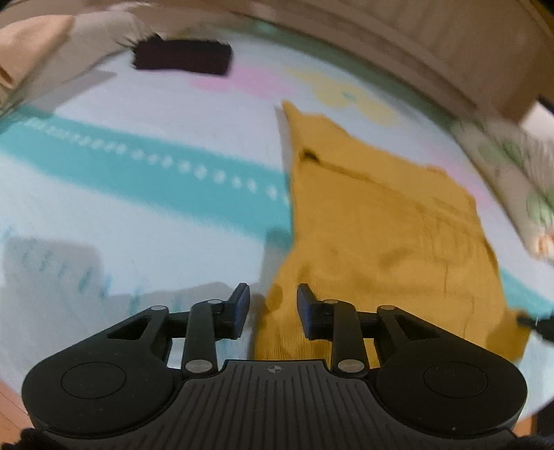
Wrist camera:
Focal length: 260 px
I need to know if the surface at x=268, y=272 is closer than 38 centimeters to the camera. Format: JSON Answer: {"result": true}
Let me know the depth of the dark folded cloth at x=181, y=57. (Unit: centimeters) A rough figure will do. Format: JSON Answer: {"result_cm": 38}
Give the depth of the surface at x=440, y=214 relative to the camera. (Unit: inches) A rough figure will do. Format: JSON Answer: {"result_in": 13}
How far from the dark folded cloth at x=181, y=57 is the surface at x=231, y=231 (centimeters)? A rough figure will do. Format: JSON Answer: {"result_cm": 40}
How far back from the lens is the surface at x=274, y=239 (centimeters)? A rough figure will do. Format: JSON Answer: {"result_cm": 21}
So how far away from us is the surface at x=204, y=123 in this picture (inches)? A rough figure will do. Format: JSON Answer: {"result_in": 11}
